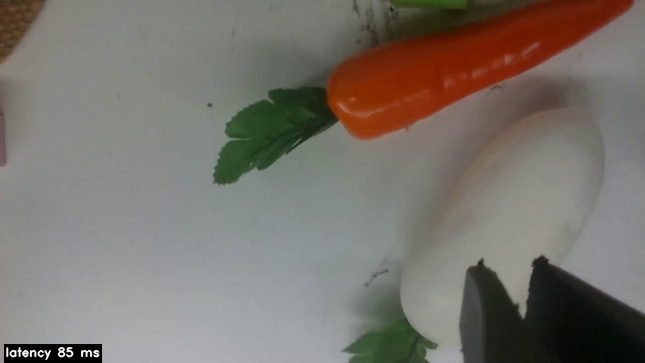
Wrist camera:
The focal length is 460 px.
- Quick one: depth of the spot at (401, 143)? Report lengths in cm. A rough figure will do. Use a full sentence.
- The spot at (401, 143) sits 25 cm from the camera.
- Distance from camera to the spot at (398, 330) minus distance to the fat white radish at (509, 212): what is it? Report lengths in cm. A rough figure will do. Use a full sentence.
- The range offset of the spot at (398, 330) beyond the fat white radish at (509, 212) is 7 cm.
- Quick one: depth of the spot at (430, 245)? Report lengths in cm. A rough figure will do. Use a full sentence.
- Along the camera's viewing axis, the spot at (430, 245) is 21 cm out.
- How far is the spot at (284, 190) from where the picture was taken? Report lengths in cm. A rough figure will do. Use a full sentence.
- Looking through the camera, the spot at (284, 190) is about 26 cm away.
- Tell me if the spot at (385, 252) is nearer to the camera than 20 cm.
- No
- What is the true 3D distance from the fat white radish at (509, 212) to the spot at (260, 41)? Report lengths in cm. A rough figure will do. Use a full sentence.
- The fat white radish at (509, 212) and the spot at (260, 41) are 16 cm apart.
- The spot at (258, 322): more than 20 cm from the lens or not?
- Yes
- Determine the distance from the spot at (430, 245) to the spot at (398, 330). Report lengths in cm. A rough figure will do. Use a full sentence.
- The distance separating the spot at (430, 245) and the spot at (398, 330) is roughly 8 cm.
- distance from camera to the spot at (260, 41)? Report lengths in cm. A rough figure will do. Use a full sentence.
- The estimated depth of the spot at (260, 41) from the camera is 25 cm.
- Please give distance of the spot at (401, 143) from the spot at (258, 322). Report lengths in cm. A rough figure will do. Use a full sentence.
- Taking depth into account, the spot at (401, 143) and the spot at (258, 322) are 14 cm apart.
